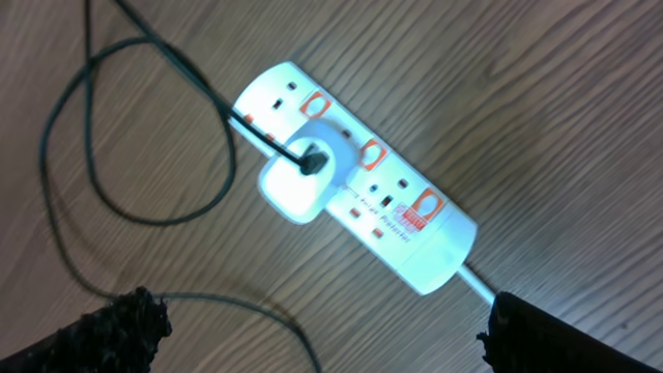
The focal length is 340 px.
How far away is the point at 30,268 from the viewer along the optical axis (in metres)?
0.354

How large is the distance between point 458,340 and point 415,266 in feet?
0.272

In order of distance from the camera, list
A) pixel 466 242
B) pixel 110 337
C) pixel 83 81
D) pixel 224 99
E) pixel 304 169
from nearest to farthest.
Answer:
pixel 110 337
pixel 304 169
pixel 466 242
pixel 224 99
pixel 83 81

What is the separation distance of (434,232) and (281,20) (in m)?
0.204

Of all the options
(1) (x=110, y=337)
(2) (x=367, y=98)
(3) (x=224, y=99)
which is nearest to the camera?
(1) (x=110, y=337)

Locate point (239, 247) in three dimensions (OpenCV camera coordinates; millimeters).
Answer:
(-80, 56, 301)

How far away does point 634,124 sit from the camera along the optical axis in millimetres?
230

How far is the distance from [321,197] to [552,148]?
17.1 cm

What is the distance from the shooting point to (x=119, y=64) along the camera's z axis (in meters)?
0.303

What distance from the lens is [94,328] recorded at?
68 mm

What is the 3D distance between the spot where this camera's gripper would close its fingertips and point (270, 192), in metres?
0.151

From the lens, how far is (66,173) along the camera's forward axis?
33.0cm

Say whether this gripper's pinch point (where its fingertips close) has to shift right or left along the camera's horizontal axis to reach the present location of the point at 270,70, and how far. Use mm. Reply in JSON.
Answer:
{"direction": "left", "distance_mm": 43}

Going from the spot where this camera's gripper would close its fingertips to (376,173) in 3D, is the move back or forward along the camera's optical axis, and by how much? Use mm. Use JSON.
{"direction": "forward", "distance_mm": 149}

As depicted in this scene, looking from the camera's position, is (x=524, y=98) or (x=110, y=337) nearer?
(x=110, y=337)

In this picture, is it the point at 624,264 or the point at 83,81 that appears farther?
the point at 83,81

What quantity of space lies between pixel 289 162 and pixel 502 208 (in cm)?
16.4

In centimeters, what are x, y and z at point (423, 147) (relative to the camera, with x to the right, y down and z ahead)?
(7.3, -2.9, 25.9)

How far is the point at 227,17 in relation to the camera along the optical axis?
278mm

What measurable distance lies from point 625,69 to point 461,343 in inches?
9.14

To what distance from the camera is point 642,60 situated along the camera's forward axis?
22.5 centimetres

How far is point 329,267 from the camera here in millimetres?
286

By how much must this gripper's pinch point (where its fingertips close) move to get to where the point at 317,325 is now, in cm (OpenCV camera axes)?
(-1.0, 8.9, 20.1)

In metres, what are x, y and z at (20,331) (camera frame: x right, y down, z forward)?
(-0.340, 0.161, 0.368)

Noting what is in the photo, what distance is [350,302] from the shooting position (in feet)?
0.940

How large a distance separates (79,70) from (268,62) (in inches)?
7.43
